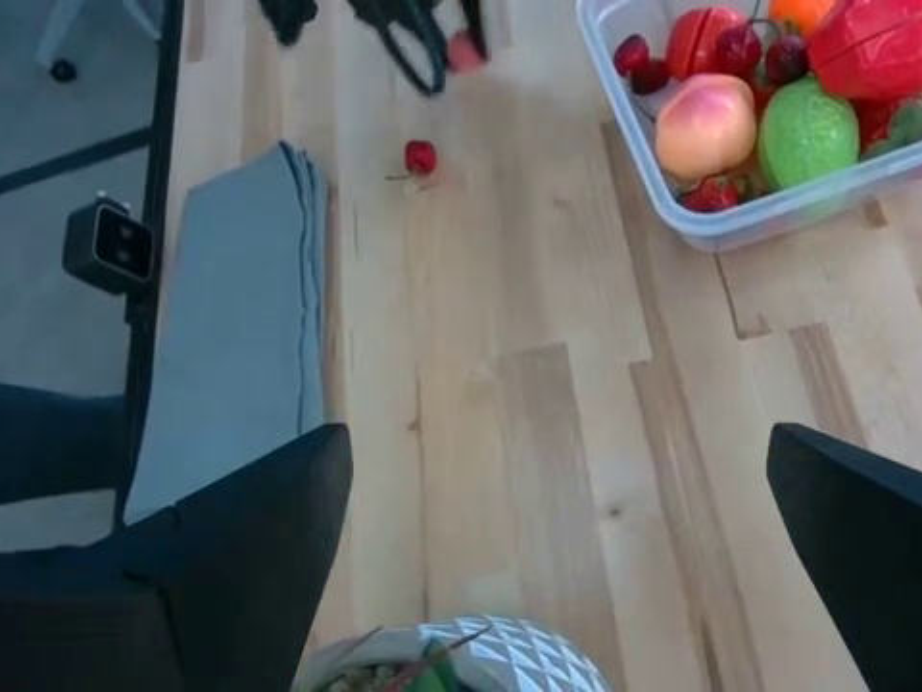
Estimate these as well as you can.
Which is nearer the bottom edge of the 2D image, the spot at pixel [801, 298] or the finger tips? the finger tips
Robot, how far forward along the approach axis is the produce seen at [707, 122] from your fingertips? approx. 23.8 cm
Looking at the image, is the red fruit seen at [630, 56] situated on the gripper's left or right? right
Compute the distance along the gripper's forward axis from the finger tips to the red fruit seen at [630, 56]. approx. 29.9 cm
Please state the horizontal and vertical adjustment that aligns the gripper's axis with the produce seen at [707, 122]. right: 8.3 cm; up: 5.0 cm
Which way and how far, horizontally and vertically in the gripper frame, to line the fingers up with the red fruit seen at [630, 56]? right: 5.2 cm; up: 8.4 cm
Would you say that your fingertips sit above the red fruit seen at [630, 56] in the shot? no
